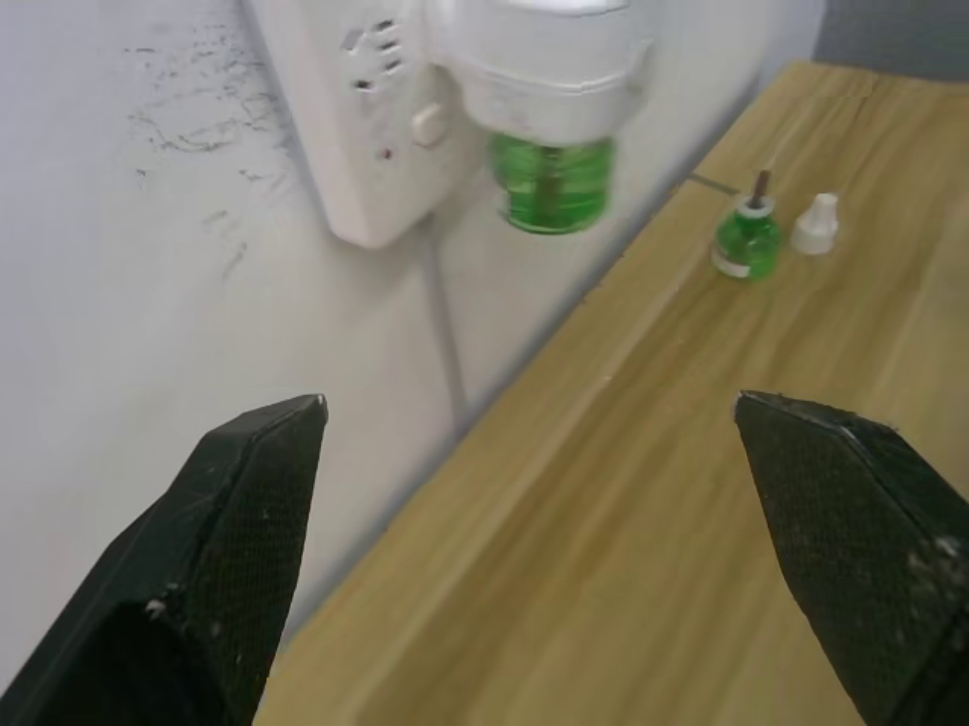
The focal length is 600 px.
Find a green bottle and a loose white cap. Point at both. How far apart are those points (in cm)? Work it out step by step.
Green bottle: at (553, 182), depth ≈ 20.2 cm
Loose white cap: at (818, 226), depth ≈ 40.9 cm
Difference in the image plane ≈ 20.9 cm
Depth difference = 40.9 - 20.2 = 20.7 cm
Distance = √(difference in the image plane² + depth difference²) = √(20.9² + 20.7²) = 29.4 cm
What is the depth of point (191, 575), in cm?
5.9
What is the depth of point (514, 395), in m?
0.39
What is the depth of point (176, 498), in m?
0.07
